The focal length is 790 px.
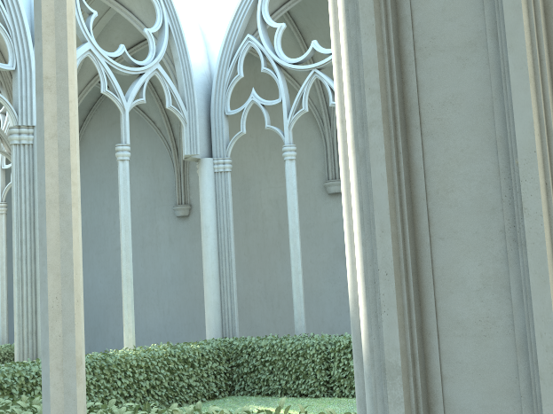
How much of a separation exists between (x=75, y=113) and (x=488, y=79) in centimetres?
203

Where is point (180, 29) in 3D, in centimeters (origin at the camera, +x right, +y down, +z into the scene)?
(-165, -305, 1356)

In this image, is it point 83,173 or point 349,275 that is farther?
point 83,173

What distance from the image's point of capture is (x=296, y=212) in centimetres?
1303

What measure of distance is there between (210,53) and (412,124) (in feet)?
43.3

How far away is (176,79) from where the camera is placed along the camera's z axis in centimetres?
1393

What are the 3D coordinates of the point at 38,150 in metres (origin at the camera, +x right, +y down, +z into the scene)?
(-1.03, -0.25, 3.45)

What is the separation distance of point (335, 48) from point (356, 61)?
326 mm

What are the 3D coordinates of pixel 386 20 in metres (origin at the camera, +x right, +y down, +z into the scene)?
(0.31, -0.52, 2.20)

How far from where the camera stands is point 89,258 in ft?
72.8

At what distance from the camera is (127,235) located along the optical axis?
40.0 feet

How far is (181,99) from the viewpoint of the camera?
1350cm

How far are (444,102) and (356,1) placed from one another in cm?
41

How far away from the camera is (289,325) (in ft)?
59.1

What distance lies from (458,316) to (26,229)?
9432mm

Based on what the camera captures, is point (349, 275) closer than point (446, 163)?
No

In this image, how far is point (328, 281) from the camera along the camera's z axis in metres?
17.5

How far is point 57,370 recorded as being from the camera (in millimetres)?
3320

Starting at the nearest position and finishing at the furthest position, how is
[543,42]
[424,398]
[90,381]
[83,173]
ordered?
[543,42]
[424,398]
[90,381]
[83,173]

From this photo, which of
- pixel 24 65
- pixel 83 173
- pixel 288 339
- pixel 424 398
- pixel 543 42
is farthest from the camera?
pixel 83 173

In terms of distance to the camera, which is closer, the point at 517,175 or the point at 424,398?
the point at 517,175

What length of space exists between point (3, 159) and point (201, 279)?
549cm

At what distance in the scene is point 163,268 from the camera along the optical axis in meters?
20.5
